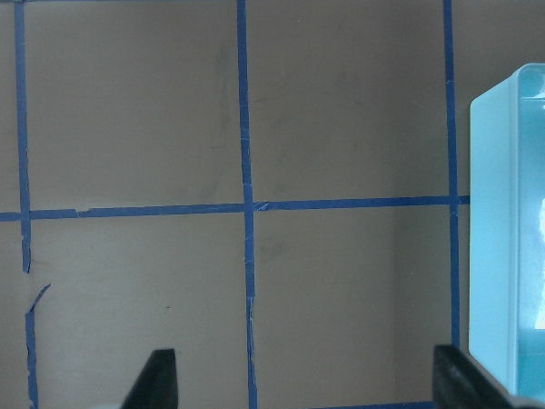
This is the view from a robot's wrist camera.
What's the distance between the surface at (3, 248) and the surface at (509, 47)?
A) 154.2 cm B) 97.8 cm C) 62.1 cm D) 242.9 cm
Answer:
C)
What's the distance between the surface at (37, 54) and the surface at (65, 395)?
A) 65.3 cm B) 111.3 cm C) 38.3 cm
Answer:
C)
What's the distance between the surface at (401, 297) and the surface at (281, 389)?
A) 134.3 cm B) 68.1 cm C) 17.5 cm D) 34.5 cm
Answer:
C)
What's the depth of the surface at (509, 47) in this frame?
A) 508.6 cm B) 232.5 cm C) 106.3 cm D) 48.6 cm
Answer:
D)
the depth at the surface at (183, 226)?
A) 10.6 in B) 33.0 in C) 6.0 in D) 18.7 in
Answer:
D)
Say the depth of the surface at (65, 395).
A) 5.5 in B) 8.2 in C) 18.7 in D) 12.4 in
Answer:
C)
